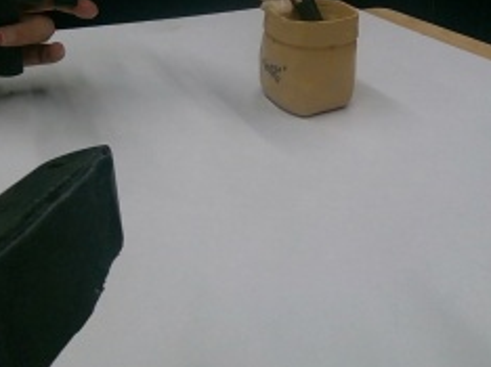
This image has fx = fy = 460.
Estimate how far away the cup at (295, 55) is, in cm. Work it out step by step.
True size ≈ 7.5 cm
Edge pixels: (261, 53), (355, 59)
Apparent size = √((355 - 261)² + (59 - 53)²) = 94 px
Depth = focal length × true size / apparent size = 460 × 7.5 / 94 = 36.7 cm
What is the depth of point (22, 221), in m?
0.064
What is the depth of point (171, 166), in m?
0.295
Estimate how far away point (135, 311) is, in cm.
19.7
